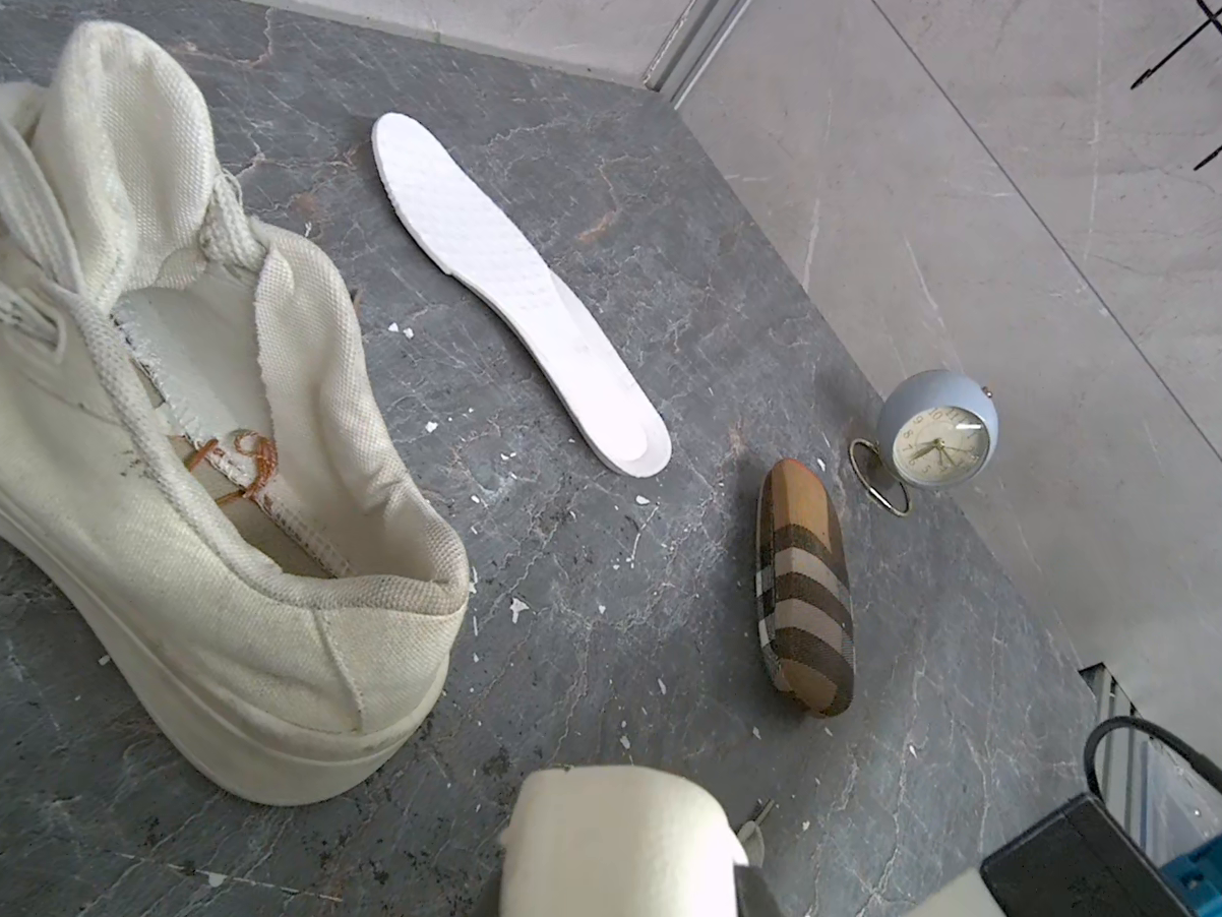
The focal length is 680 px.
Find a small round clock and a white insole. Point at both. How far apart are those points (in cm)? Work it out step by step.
Small round clock: pixel (932, 442), depth ≈ 53.4 cm
White insole: pixel (472, 239), depth ≈ 39.0 cm
Gap across the image ≈ 33.9 cm
Depth gap = 53.4 - 39.0 = 14.4 cm
Distance = √(gap across the image² + depth gap²) = √(33.9² + 14.4²) = 36.8 cm
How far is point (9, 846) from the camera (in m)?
0.172
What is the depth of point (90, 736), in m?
0.192
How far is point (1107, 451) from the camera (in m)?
0.631
